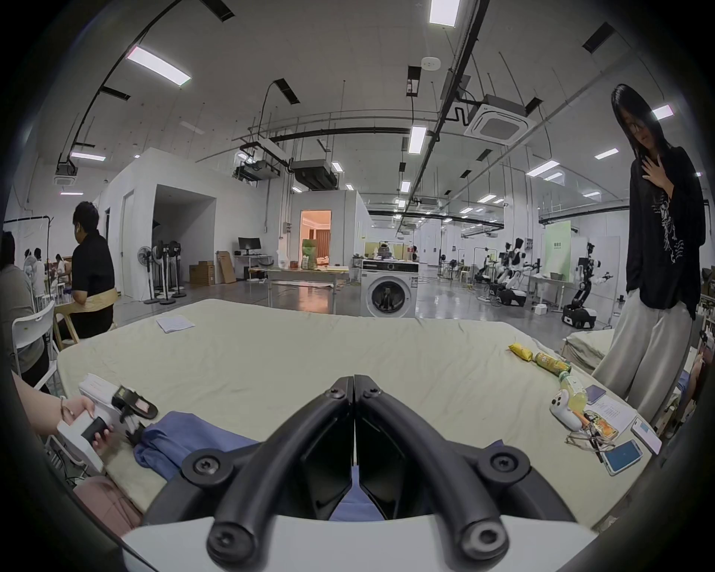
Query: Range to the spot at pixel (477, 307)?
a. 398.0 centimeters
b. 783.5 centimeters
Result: a
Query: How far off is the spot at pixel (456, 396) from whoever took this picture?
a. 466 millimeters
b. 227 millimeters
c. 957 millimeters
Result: a
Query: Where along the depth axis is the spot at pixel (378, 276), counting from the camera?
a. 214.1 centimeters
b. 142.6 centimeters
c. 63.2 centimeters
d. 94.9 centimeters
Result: a
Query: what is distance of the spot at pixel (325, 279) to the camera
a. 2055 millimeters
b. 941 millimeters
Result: a
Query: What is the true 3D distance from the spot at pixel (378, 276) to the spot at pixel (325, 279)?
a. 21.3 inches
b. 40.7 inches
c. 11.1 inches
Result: a
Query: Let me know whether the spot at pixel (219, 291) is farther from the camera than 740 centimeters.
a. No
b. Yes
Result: a
